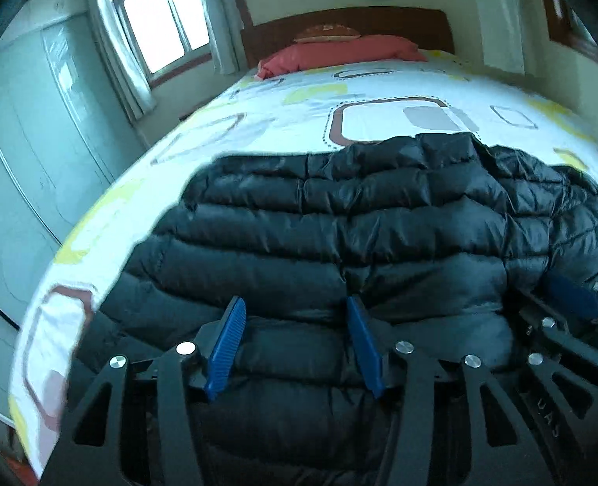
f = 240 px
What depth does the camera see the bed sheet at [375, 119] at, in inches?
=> 13.8 inches
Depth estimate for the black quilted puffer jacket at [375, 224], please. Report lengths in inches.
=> 4.9 inches
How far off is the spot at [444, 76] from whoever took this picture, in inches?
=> 22.4 inches
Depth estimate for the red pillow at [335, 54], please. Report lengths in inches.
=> 35.7 inches
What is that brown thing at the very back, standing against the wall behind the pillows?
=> A headboard.
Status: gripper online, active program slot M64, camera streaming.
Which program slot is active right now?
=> The active program slot is M64.
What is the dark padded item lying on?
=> It is lying on a bed with a patterned sheet.
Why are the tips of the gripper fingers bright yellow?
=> They're blue, not yellow.
